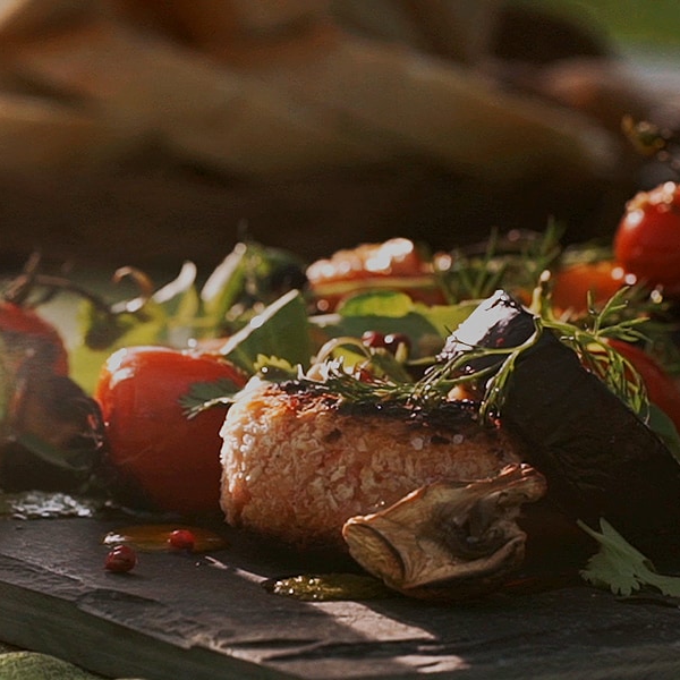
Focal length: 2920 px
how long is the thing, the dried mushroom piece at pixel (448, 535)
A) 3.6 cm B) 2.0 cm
A) 3.6 cm

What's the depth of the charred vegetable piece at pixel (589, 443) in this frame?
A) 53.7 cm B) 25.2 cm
A) 53.7 cm

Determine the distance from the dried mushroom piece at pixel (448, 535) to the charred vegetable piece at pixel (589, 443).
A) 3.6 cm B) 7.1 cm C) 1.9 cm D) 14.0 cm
A) 3.6 cm

